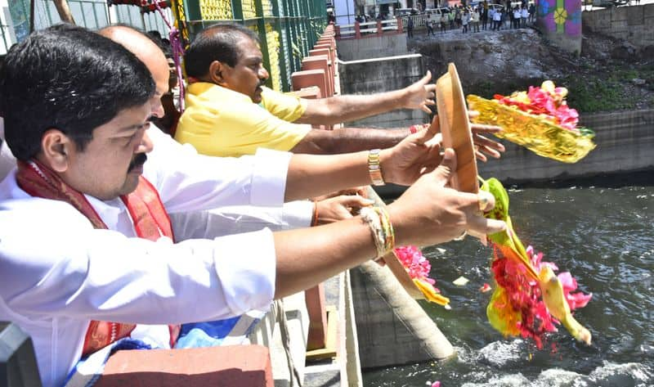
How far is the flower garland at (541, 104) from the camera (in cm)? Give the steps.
Edges: (493, 95), (578, 127)
Real span ≈ 35.4 cm
Apparent span = √((578 − 493)² + (127 − 95)²) = 91 px
Focal length ≈ 610 px
Distance = focal length × real span / apparent span = 610 × 35.4 / 91 = 237.3 cm
